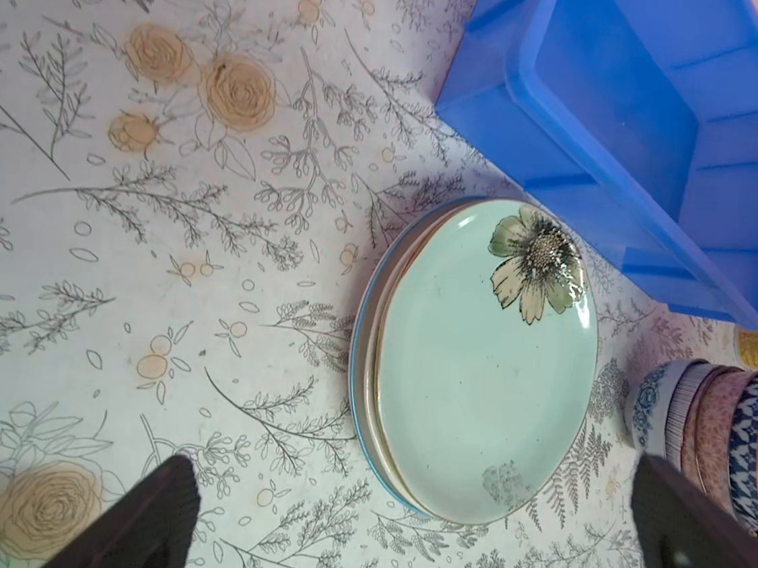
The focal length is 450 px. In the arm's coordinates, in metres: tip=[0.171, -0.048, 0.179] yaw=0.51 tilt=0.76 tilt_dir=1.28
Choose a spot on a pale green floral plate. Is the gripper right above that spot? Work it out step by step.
Pale green floral plate: at (487, 334)
Spot straight below the gripper: (221, 336)
Offset right in the picture ≈ 0.173 m
Offset up in the picture ≈ -0.016 m
Picture right, in the arm's axes = (cos(yaw), sin(yaw)) = (cos(0.51), sin(0.51)) = (0.873, 0.488)
Picture up, in the arm's axes = (-sin(yaw), cos(yaw)) = (-0.488, 0.873)
Move = offset right × picture right + offset up × picture up = 0.173 × (0.873, 0.488) + (-0.016) × (-0.488, 0.873) = (0.159, 0.070) m
New position = tip + move = (0.171, -0.048) + (0.159, 0.070) = (0.330, 0.022) m
Length of the move = √(0.159² + 0.070²) = 0.174 m
Lined up (within 0.02 m)? 0.174 ≥ 0.02, so no
